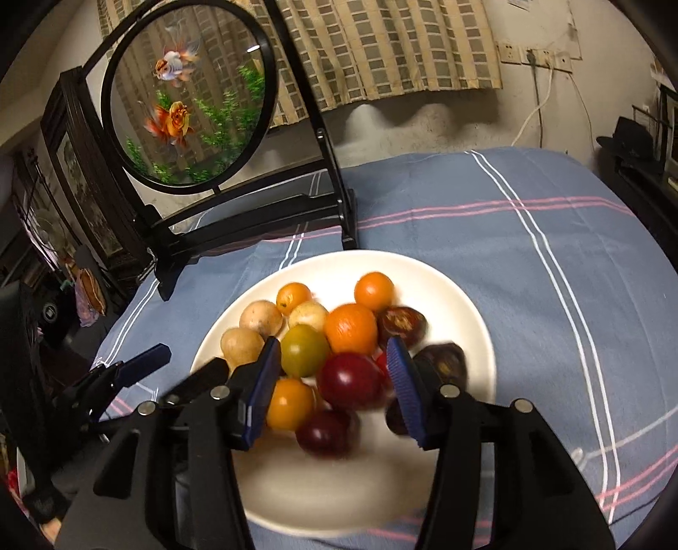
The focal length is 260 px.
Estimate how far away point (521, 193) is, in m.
0.269
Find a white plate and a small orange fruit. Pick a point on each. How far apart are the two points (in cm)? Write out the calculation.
White plate: at (290, 491), depth ≈ 13.6 cm
Small orange fruit: at (351, 323), depth ≈ 18.5 cm
Gap in the image plane ≈ 12.7 cm
Depth gap = 18.5 - 13.6 = 4.9 cm
Distance = √(gap in the image plane² + depth gap²) = √(12.7² + 4.9²) = 13.6 cm
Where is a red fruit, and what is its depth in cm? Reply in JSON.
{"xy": [349, 380], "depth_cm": 14.2}
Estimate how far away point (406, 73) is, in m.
0.613
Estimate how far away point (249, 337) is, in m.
0.207
